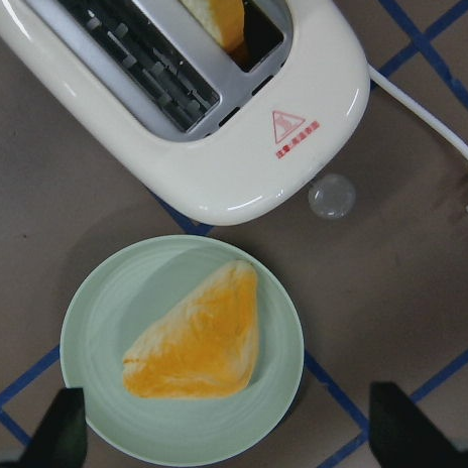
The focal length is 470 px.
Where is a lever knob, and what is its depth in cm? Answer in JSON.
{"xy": [333, 197], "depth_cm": 38.3}
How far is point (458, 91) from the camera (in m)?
0.372
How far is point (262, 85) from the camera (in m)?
0.233
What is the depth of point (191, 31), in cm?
23.7
